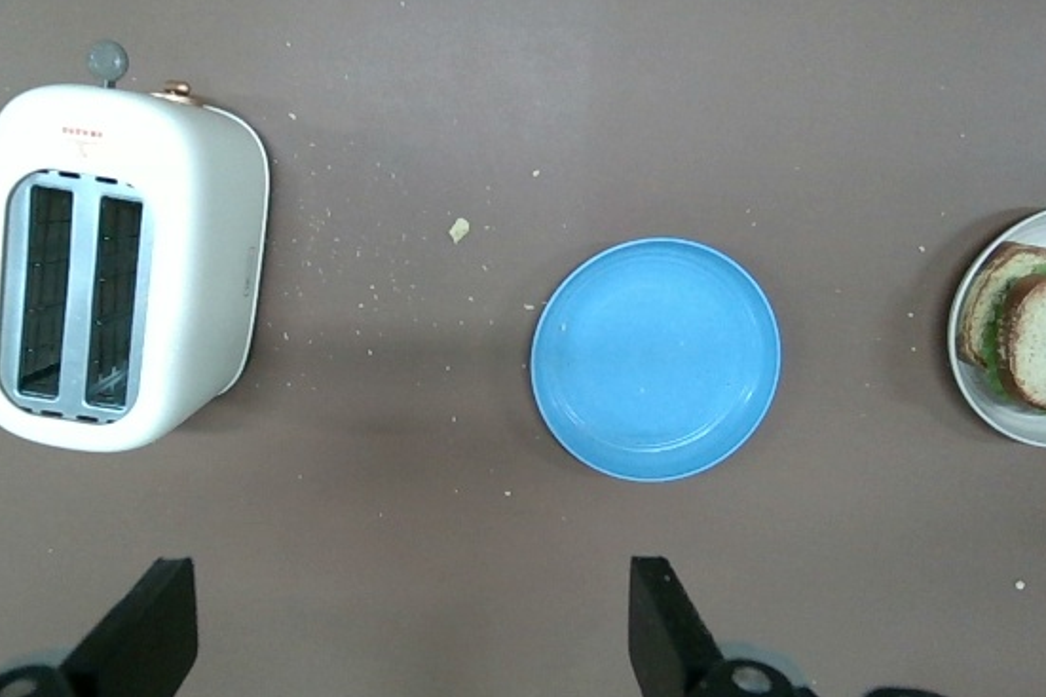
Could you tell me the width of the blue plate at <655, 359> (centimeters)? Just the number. 19.9
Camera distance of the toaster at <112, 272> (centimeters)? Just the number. 46.5
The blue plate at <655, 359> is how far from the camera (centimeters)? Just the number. 60.0
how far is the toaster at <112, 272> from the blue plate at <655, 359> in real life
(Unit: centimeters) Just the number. 40.8
